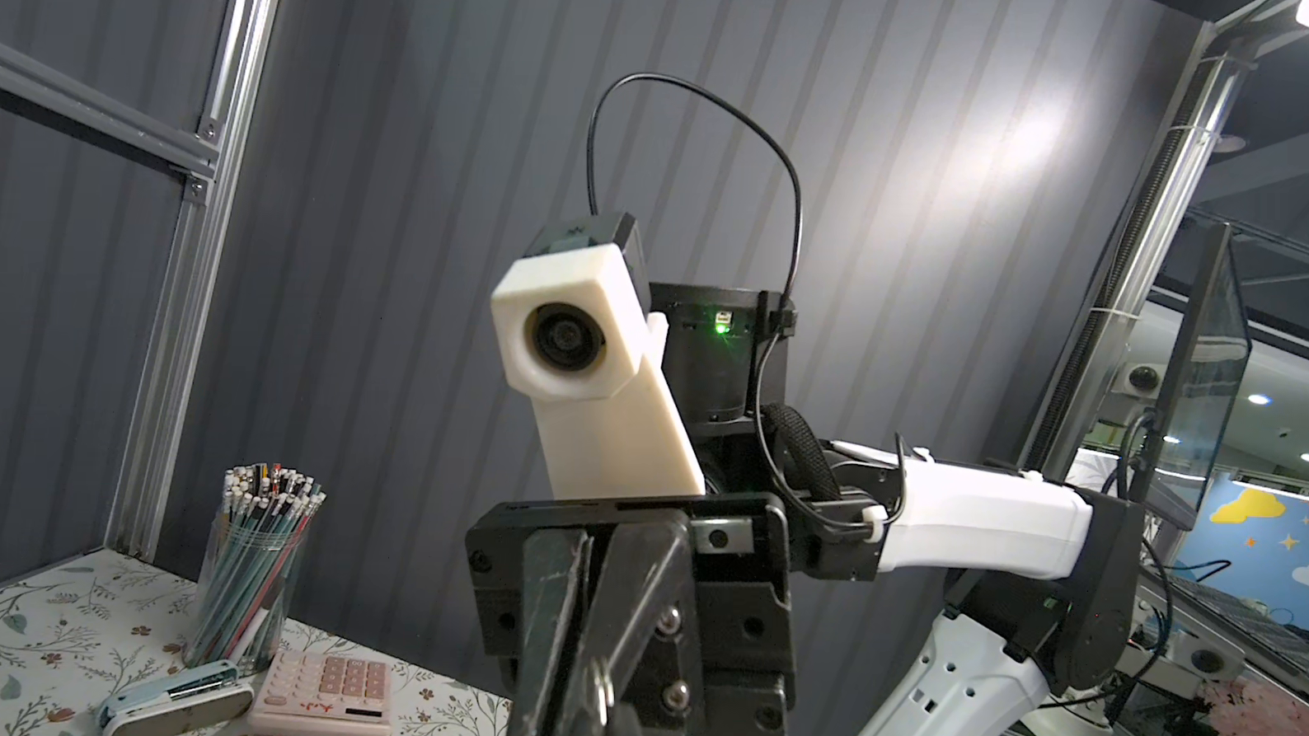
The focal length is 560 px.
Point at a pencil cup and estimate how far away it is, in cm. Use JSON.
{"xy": [251, 559], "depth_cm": 53.5}
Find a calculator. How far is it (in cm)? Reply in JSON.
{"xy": [323, 696], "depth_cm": 53.9}
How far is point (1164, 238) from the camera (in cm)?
59.7
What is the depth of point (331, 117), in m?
0.649
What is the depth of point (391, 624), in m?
0.721
